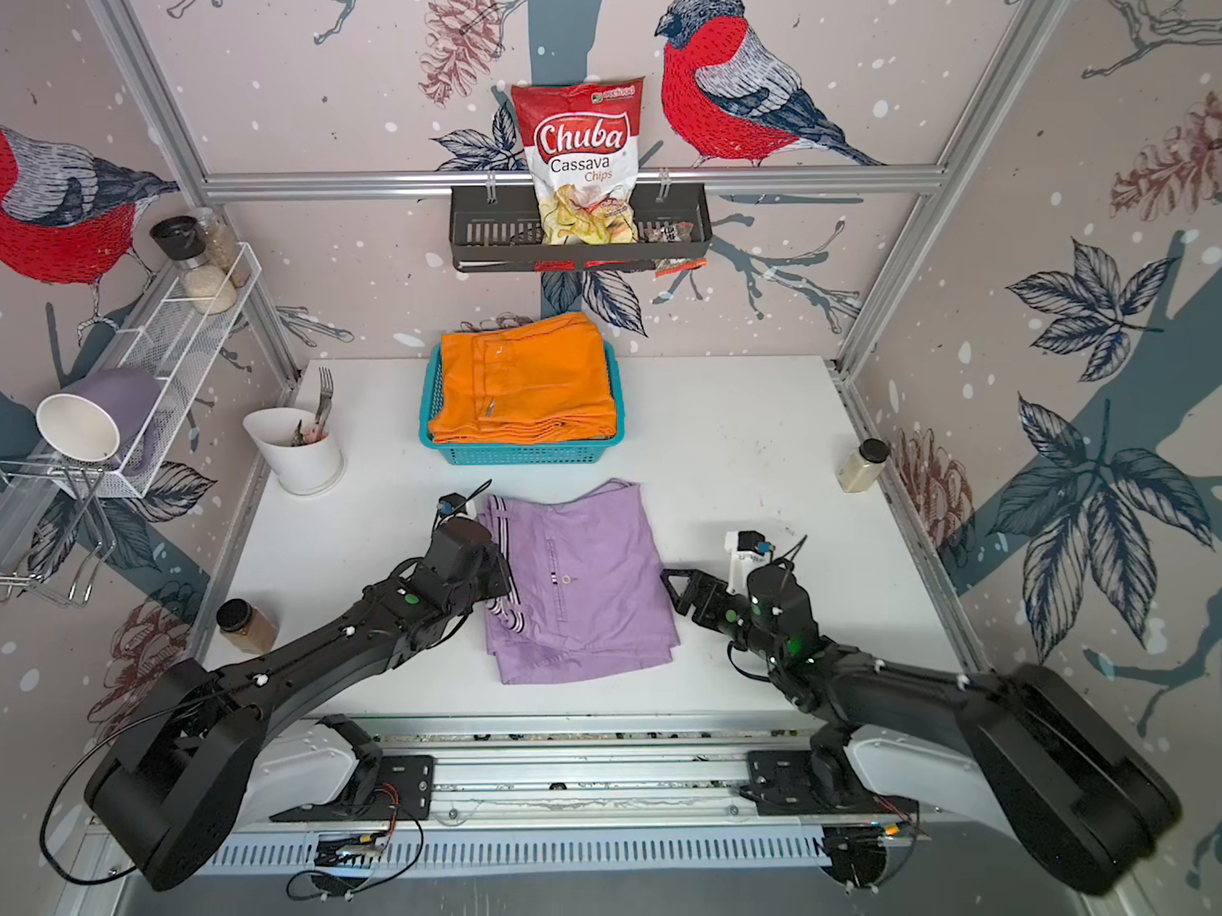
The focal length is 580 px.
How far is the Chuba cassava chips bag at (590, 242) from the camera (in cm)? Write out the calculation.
Actual span ≈ 13.9 cm
Opposite edges: (545, 243), (636, 241)
Span in the image = sqrt((636 - 545)^2 + (243 - 241)^2) = 91 px
Distance = focal length * actual span / span in the image = 580 * 13.9 / 91 = 88.6 cm
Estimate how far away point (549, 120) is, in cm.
80.4
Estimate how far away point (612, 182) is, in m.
0.863
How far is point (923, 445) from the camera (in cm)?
104.2
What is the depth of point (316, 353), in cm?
125.6
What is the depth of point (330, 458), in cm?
99.9
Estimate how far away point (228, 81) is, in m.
0.845
